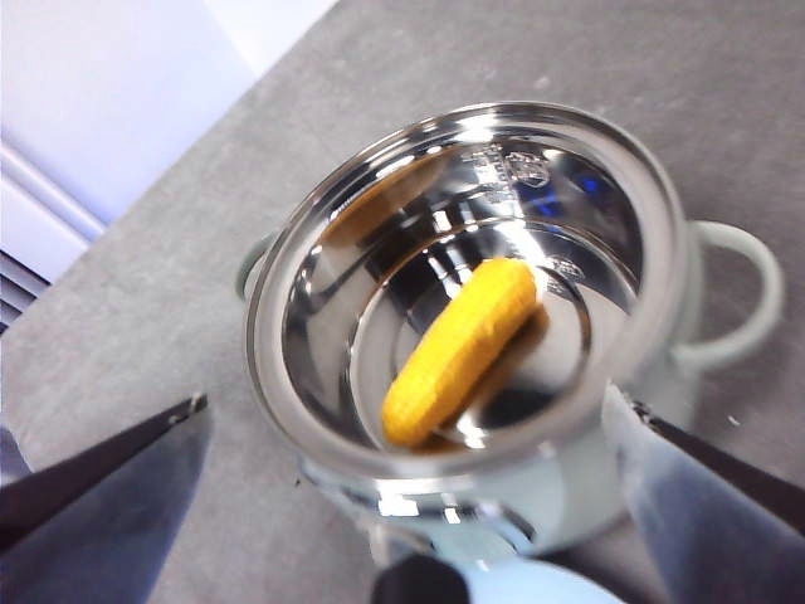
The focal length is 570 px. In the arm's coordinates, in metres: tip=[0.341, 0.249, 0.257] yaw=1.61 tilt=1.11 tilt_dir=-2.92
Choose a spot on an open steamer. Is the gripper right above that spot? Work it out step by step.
Open steamer: at (421, 282)
Where the gripper would land: below the picture
Gap right in the picture ≈ -0.056 m
Gap up in the picture ≈ 0.207 m
Picture right, in the arm's axes = (cos(yaw), sin(yaw)) = (cos(1.61), sin(1.61)) = (-0.039, 0.999)
Picture up, in the arm's axes = (-sin(yaw), cos(yaw)) = (-0.999, -0.039)
Move = gap right × picture right + gap up × picture up = -0.056 × (-0.039, 0.999) + 0.207 × (-0.999, -0.039) = (-0.205, -0.064) m
New position = tip + move = (0.341, 0.249) + (-0.205, -0.064) = (0.136, 0.185) m
Length of the move = √((-0.205)² + (-0.064)²) = 0.215 m
Lined up (within 0.02 m)? 0.215 ≥ 0.02, so no
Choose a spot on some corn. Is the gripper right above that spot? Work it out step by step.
Corn: at (462, 349)
Where the gripper would land: below the picture
Gap right in the picture ≈ -0.022 m
Gap up in the picture ≈ 0.122 m
Picture right, in the arm's axes = (cos(yaw), sin(yaw)) = (cos(1.61), sin(1.61)) = (-0.039, 0.999)
Picture up, in the arm's axes = (-sin(yaw), cos(yaw)) = (-0.999, -0.039)
Move = gap right × picture right + gap up × picture up = -0.022 × (-0.039, 0.999) + 0.122 × (-0.999, -0.039) = (-0.121, -0.027) m
New position = tip + move = (0.341, 0.249) + (-0.121, -0.027) = (0.220, 0.222) m
Length of the move = √((-0.121)² + (-0.027)²) = 0.124 m
Lined up (within 0.02 m)? 0.124 ≥ 0.02, so no
